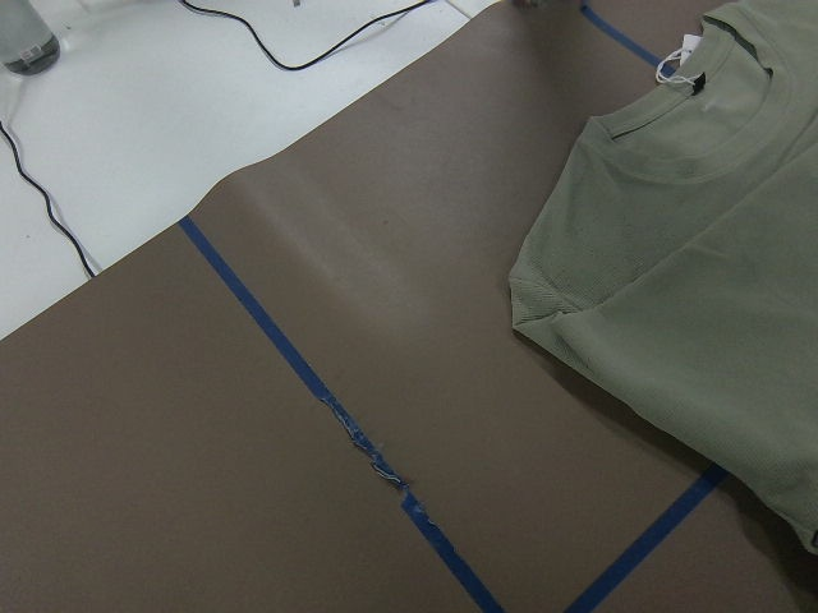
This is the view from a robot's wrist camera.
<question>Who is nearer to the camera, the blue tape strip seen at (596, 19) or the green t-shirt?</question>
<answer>green t-shirt</answer>
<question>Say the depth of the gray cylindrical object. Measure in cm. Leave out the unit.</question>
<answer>70</answer>
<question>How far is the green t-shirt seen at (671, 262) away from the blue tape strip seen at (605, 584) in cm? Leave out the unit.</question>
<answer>22</answer>
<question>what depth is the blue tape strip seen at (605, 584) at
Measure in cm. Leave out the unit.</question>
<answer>35</answer>
